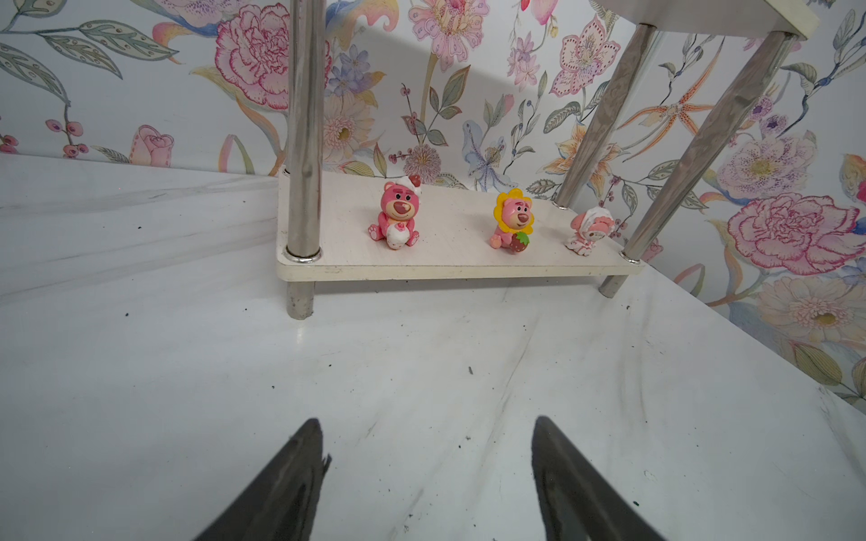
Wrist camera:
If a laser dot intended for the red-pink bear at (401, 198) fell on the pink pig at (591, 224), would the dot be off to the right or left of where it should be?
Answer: Right
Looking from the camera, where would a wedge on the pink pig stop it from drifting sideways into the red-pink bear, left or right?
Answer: Left
